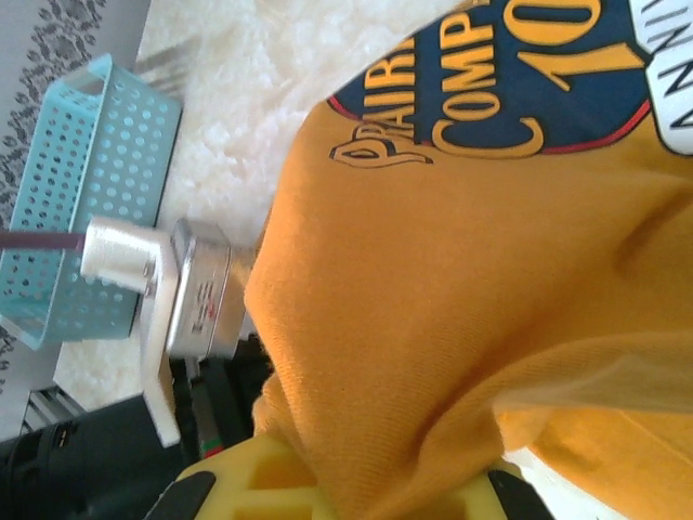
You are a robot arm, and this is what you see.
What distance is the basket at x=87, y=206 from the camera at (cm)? 40.2 centimetres
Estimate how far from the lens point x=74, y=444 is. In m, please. 0.157 metres
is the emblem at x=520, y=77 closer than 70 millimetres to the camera no
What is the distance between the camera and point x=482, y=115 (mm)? 165 millimetres
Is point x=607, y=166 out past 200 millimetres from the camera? no
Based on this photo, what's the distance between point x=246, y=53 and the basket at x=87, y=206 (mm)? 213 millimetres
